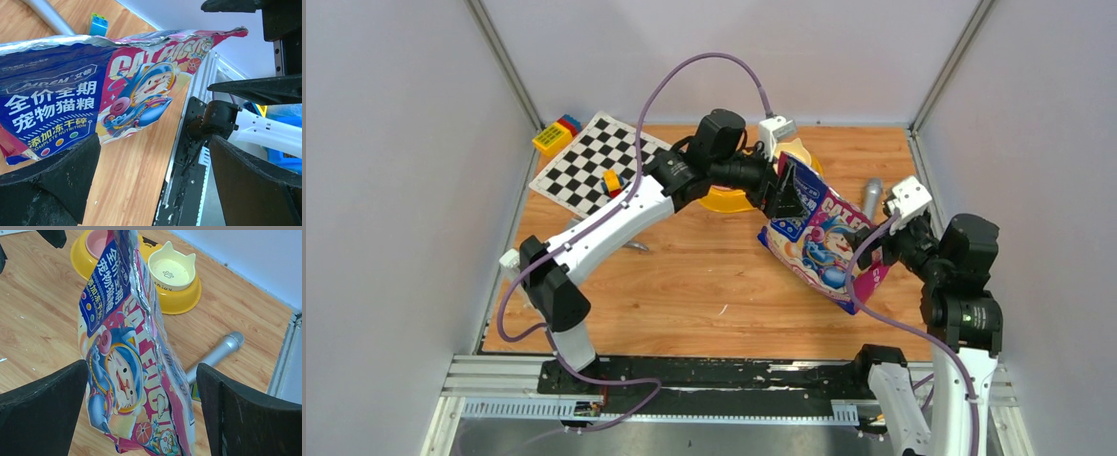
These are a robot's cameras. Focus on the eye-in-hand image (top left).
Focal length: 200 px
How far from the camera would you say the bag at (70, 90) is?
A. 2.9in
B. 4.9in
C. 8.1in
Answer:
C. 8.1in
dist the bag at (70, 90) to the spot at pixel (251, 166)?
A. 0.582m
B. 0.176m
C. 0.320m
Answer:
B. 0.176m
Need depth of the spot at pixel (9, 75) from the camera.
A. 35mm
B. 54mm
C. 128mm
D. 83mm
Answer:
C. 128mm
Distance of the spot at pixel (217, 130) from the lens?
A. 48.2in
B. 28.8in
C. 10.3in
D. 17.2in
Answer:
D. 17.2in
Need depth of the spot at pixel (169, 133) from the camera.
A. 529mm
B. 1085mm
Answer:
A. 529mm
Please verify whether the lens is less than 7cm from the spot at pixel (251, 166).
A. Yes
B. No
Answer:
B. No
